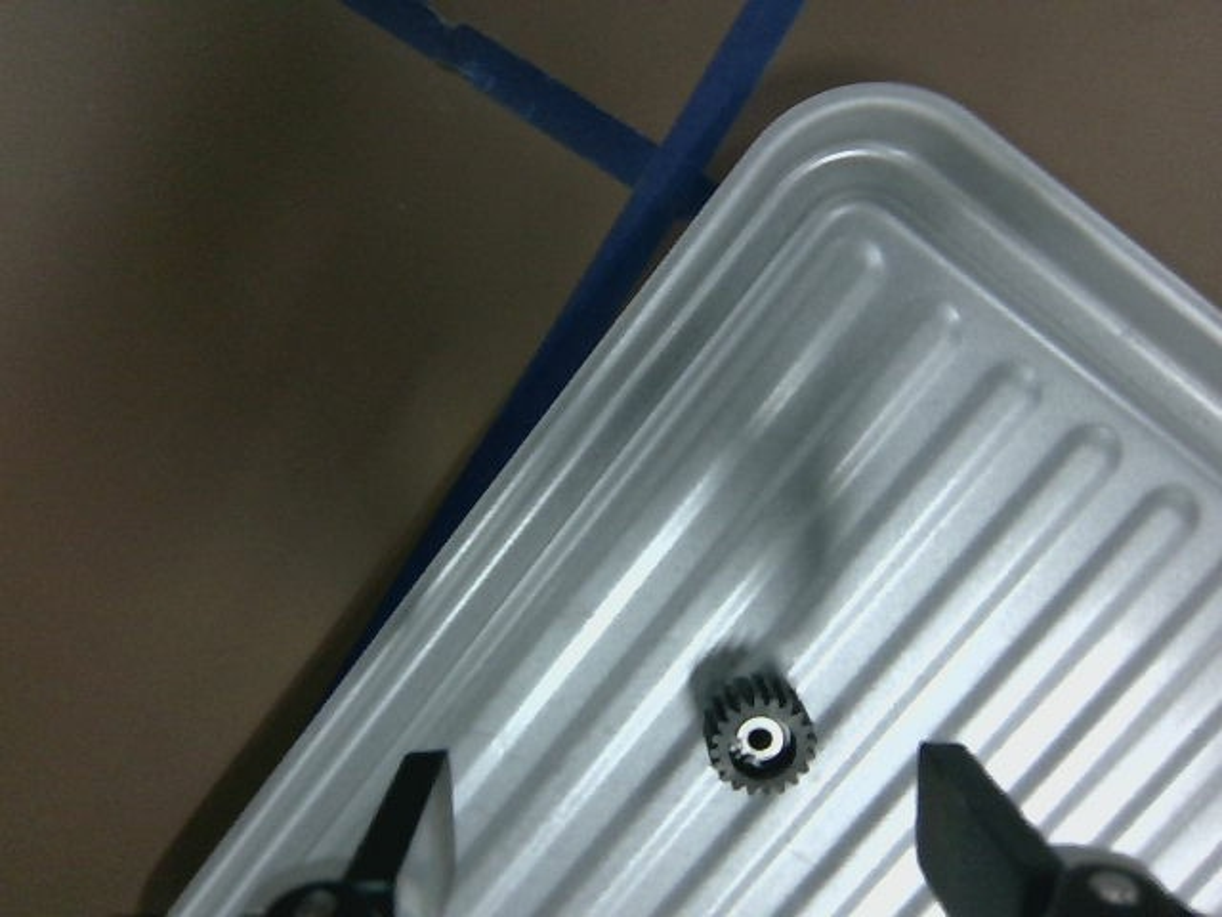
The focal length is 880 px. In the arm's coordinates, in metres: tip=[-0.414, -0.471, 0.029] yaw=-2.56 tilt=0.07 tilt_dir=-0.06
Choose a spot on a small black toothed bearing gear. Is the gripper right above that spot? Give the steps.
Small black toothed bearing gear: at (757, 725)
Spot straight below the gripper: (679, 733)
Error right in the picture: about 0.015 m
Error up in the picture: about 0.005 m
Picture right, in the arm's axes = (cos(yaw), sin(yaw)) = (cos(-2.56), sin(-2.56)) = (-0.836, -0.549)
Picture up, in the arm's axes = (-sin(yaw), cos(yaw)) = (0.549, -0.836)
Move = error right * picture right + error up * picture up = 0.015 * (-0.836, -0.549) + 0.005 * (0.549, -0.836) = (-0.010, -0.012) m
Goal = tip + move = (-0.414, -0.471) + (-0.010, -0.012) = (-0.424, -0.483) m
Length of the move = sqrt((-0.010)^2 + (-0.012)^2) = 0.016 m
Lined up (within 0.02 m)? 0.016 < 0.02, so yes
